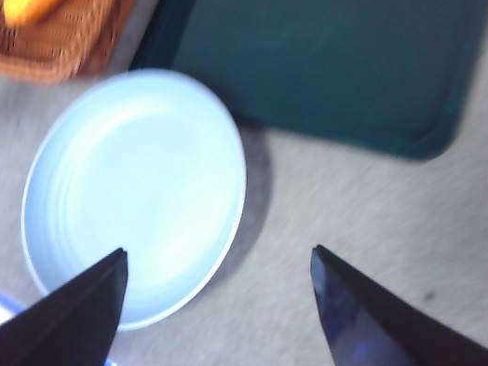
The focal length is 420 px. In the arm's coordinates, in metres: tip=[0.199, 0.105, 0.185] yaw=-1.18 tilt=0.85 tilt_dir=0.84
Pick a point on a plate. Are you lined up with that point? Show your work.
Plate: pixel (138, 171)
Where the gripper would land if lowered vertically: (333, 295)
Error right in the image ~ -0.148 m
Error up in the image ~ 0.098 m
Image right, in the arm's axes = (cos(yaw), sin(yaw)) = (cos(-1.18), sin(-1.18)) = (0.381, -0.925)
Image up, in the arm's axes = (-sin(yaw), cos(yaw)) = (0.925, 0.381)
Move = error right * image right + error up * image up = -0.148 * (0.381, -0.925) + 0.098 * (0.925, 0.381) = (0.034, 0.174) m
Goal = tip + move = (0.199, 0.105) + (0.034, 0.174) = (0.233, 0.279) m
Length of the move = sqrt(0.034**2 + 0.174**2) = 0.177 m
Lined up (within 0.02 m)? 0.177 >= 0.02, so no
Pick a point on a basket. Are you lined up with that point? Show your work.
Basket: pixel (32, 53)
Where the gripper would land if lowered vertically: (333, 295)
Error right in the image ~ -0.278 m
Error up in the image ~ 0.238 m
Image right, in the arm's axes = (cos(yaw), sin(yaw)) = (cos(-1.18), sin(-1.18)) = (0.381, -0.925)
Image up, in the arm's axes = (-sin(yaw), cos(yaw)) = (0.925, 0.381)
Move = error right * image right + error up * image up = -0.278 * (0.381, -0.925) + 0.238 * (0.925, 0.381) = (0.114, 0.348) m
Goal = tip + move = (0.199, 0.105) + (0.114, 0.348) = (0.313, 0.453) m
Length of the move = sqrt(0.114**2 + 0.348**2) = 0.366 m
Lined up (within 0.02 m)? 0.366 >= 0.02, so no
